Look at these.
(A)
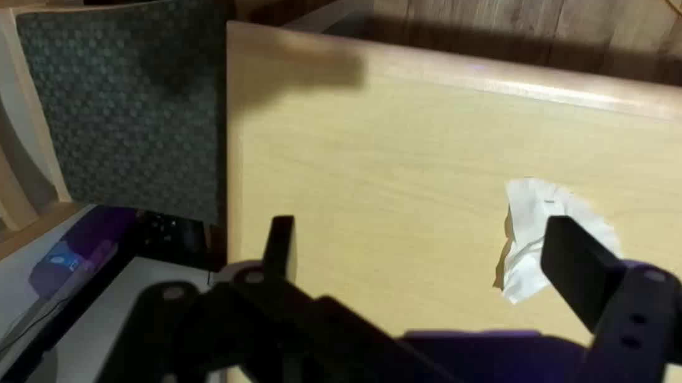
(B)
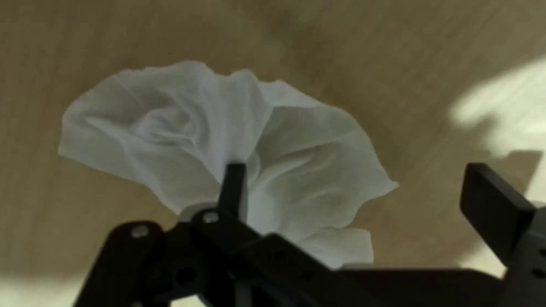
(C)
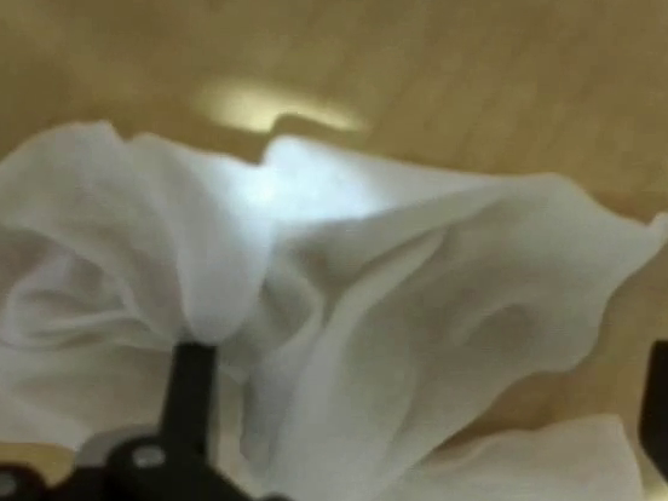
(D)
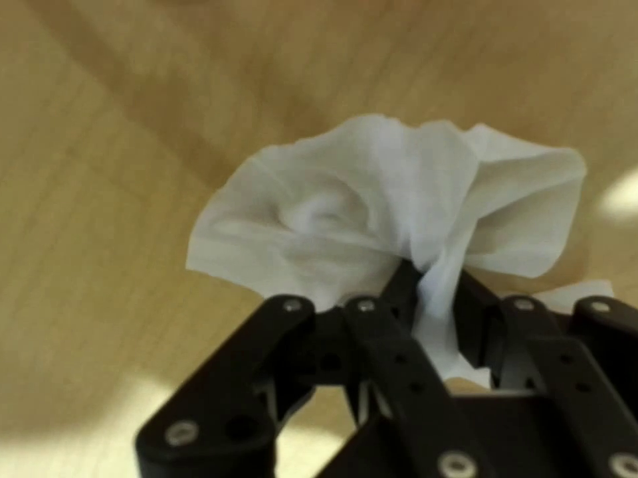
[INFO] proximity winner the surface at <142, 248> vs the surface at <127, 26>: surface at <127, 26>
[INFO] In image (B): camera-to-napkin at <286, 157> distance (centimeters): 17.3
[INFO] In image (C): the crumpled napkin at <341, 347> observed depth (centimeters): 15.8
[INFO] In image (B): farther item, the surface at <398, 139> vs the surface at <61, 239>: surface at <61, 239>
